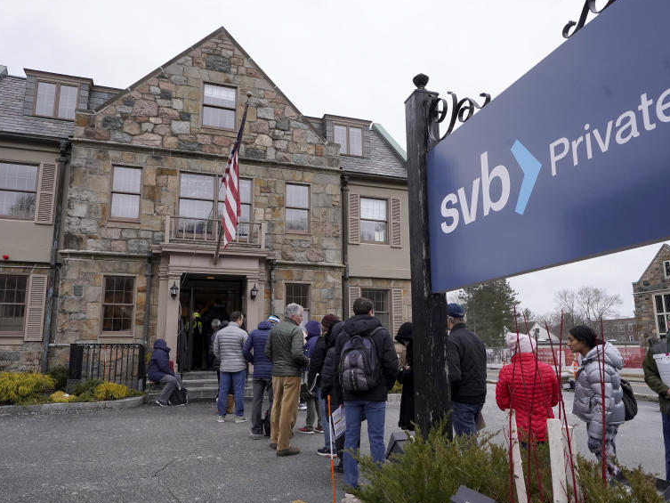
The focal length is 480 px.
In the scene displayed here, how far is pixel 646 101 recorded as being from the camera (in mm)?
1463

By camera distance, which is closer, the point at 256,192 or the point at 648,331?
the point at 256,192

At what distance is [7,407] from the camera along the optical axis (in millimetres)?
8896

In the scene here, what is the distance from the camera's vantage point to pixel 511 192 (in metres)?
2.00

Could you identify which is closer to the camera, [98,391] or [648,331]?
[98,391]

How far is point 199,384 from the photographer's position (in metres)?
11.4

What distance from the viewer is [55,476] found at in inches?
198

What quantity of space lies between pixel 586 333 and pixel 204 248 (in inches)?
388

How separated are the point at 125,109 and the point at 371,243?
8182mm

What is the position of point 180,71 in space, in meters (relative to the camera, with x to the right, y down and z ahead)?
(-4.47, -5.20, 14.03)

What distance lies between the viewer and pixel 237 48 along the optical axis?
1493cm

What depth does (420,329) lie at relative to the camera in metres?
2.66

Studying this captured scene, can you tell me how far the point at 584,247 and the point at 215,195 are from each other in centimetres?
1291

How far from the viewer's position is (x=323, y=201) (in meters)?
14.8

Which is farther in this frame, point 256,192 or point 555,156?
point 256,192

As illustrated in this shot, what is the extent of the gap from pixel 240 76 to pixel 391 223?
6.63 m

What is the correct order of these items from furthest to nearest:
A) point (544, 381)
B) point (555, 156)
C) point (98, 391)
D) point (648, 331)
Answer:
1. point (648, 331)
2. point (98, 391)
3. point (544, 381)
4. point (555, 156)

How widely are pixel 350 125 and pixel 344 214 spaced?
384 centimetres

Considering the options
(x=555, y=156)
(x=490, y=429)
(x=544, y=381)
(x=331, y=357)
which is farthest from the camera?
(x=490, y=429)

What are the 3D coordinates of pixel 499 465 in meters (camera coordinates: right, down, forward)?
(0.81, 1.05, 2.34)

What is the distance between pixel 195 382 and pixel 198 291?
4306 millimetres

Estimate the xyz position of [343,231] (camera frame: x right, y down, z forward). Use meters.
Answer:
(0.29, -0.63, 15.48)

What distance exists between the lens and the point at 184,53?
14.2 m
